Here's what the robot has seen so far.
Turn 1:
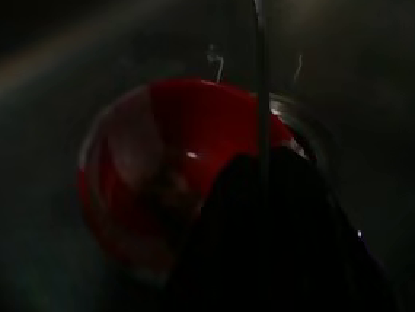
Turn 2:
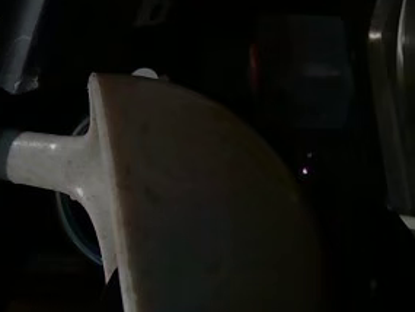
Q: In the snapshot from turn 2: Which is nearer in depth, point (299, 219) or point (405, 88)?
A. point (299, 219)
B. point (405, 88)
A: A.
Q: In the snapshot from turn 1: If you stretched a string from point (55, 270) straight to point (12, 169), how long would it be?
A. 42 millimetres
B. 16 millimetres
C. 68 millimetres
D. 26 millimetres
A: C.
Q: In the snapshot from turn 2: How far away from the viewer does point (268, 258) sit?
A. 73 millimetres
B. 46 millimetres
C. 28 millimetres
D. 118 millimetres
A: A.
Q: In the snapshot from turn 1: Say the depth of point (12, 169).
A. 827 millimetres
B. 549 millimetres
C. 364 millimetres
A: C.
